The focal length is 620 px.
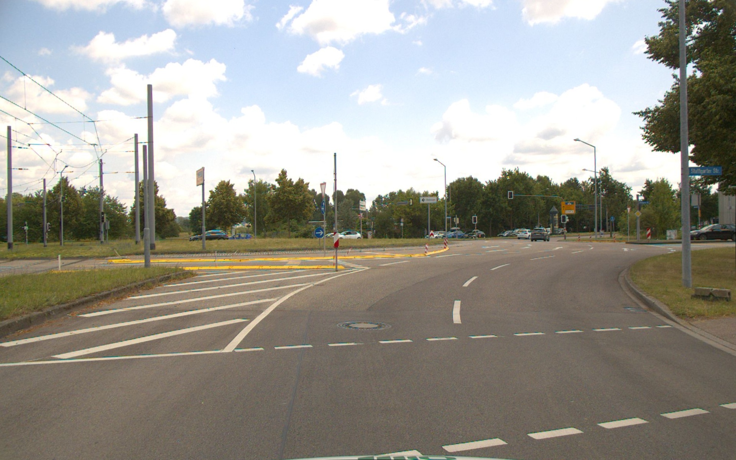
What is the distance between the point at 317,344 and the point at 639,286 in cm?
1008

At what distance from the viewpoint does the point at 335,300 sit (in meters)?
12.8

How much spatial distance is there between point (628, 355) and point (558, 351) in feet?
2.68

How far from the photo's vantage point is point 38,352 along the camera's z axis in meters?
7.48

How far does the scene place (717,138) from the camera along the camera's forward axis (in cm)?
1809

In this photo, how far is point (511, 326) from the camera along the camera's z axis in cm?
965

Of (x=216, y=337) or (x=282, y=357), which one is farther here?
(x=216, y=337)

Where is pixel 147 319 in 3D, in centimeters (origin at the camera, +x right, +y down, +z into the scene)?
(-362, 143, 990)

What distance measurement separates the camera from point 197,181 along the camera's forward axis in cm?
3235

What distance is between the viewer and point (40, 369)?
6.59 metres

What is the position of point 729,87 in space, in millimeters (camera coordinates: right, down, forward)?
(9109, -3396, 15869)

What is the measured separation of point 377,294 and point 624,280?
8104 mm

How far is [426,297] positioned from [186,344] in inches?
251

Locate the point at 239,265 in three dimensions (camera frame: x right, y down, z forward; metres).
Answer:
(-5.03, 1.38, 23.09)

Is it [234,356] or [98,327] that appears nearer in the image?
[234,356]

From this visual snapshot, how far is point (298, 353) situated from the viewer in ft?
24.2

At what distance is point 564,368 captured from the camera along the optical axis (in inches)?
267

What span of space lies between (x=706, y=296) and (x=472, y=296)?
4653mm

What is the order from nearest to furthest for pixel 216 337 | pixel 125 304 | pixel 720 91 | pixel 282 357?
pixel 282 357 < pixel 216 337 < pixel 125 304 < pixel 720 91

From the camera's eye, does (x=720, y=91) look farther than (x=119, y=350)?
Yes

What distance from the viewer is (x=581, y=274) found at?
1918 cm

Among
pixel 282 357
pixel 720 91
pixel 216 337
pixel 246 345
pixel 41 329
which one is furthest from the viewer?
pixel 720 91

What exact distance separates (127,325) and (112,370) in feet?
9.72
